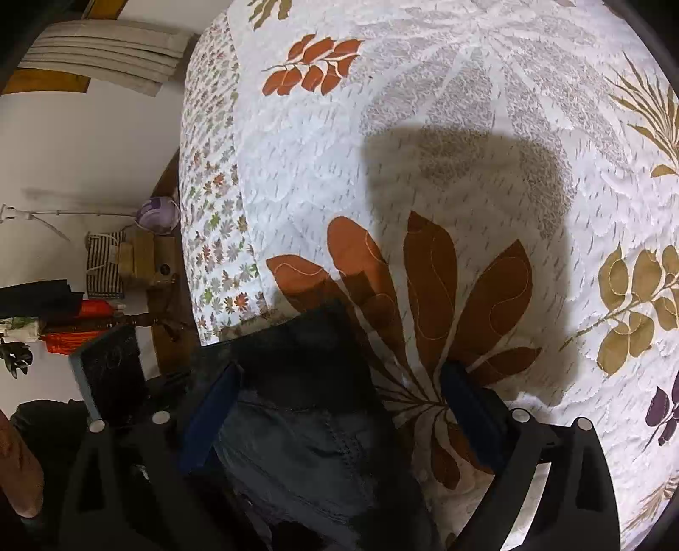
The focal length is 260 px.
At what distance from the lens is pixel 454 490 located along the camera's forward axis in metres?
0.106

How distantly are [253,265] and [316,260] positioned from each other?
54 millimetres

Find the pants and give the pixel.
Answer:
(305, 445)

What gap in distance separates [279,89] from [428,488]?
29.2 centimetres

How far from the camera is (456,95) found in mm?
95

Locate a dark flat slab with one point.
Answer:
(110,372)

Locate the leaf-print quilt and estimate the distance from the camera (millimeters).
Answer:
[467,106], 94 millimeters

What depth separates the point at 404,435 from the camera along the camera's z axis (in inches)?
4.87

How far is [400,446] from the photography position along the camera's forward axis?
123 mm

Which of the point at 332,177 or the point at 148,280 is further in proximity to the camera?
the point at 148,280

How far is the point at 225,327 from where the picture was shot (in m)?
0.201

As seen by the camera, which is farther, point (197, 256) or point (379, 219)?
point (197, 256)

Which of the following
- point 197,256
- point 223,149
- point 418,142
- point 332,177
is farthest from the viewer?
point 197,256

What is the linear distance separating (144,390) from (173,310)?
53.25 inches

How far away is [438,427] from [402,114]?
0.539 ft

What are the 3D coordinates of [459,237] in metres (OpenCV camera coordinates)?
(0.054, -0.023, 0.106)

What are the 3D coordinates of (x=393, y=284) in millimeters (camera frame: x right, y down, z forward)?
(27, -2, 124)

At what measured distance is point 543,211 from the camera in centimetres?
8.3

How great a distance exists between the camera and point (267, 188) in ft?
0.531

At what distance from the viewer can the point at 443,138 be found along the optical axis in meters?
0.104
